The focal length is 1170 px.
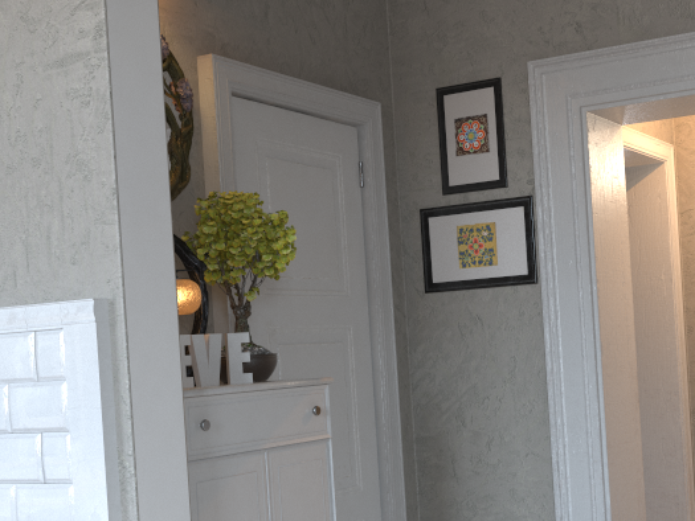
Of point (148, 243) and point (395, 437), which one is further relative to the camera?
point (395, 437)

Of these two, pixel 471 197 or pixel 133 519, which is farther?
pixel 471 197

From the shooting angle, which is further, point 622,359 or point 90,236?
point 622,359

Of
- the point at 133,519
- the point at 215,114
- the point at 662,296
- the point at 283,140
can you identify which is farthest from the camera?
the point at 662,296

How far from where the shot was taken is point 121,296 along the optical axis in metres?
2.78

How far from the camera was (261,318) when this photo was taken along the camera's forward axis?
3877 mm

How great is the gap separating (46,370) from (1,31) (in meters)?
0.83

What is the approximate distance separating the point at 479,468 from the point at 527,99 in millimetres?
1413

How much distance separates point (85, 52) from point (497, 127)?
6.47ft

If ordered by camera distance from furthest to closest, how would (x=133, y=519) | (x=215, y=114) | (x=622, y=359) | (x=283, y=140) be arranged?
(x=622, y=359) > (x=283, y=140) > (x=215, y=114) > (x=133, y=519)

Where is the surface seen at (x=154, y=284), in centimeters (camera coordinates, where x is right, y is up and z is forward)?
(-45, -6, 286)

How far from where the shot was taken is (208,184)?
3746mm

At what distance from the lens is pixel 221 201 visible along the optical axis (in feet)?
11.2

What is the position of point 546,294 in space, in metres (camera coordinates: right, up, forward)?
(0.73, -0.12, 4.29)

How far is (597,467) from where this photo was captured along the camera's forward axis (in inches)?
164

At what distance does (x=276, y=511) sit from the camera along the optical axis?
3211mm

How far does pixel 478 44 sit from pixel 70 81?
2.03 m

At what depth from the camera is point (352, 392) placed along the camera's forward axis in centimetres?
427

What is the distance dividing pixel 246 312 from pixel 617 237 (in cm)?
165

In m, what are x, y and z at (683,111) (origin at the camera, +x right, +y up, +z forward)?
(1.26, 0.56, 4.33)

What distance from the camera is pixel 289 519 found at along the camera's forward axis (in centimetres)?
326

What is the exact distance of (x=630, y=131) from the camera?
17.2 feet

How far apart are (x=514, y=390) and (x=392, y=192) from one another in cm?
92
